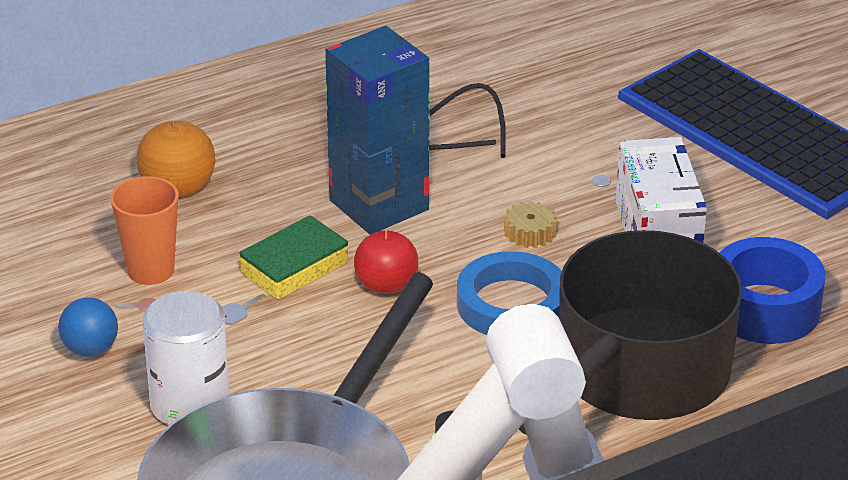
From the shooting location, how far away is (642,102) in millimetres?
2595

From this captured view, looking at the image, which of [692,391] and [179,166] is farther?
[179,166]

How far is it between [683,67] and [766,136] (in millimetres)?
159

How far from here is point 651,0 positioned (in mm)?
2791

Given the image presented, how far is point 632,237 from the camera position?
7.460 feet

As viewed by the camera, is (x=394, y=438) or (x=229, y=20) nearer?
(x=394, y=438)

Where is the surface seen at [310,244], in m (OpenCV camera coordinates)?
(-0.114, 0.004, 2.366)

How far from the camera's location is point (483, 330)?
90.37 inches

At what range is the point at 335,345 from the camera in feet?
7.49

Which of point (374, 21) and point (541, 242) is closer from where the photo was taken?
point (541, 242)

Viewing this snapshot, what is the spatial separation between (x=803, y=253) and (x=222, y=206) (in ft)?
1.97

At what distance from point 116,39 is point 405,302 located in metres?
1.74

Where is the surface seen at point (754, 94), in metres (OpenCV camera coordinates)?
(0.364, -0.160, 2.602)

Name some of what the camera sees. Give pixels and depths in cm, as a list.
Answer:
- box [378, 128]: 235.2 cm

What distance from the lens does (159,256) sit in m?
2.34

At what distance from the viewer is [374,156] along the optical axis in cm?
236.8

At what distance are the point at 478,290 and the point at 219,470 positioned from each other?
35.6 centimetres

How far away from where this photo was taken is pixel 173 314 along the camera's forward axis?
7.042ft
